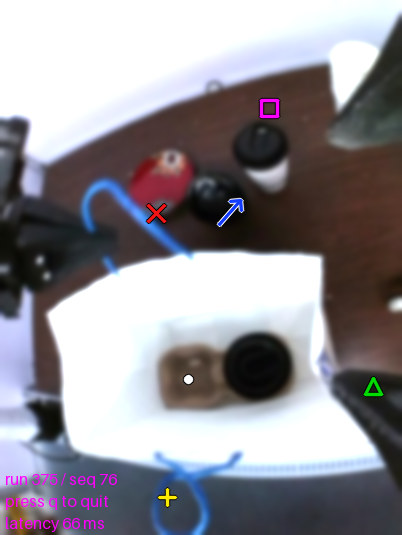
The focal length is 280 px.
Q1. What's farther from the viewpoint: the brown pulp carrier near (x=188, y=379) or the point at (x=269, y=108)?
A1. the point at (x=269, y=108)

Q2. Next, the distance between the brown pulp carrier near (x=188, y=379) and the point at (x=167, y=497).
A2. about 29.3 cm

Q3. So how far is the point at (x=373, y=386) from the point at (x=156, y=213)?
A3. about 53.3 cm

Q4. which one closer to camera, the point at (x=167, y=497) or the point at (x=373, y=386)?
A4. the point at (x=373, y=386)

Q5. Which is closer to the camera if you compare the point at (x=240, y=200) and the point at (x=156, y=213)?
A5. the point at (x=240, y=200)

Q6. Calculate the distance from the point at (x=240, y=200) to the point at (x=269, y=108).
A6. about 24.9 cm

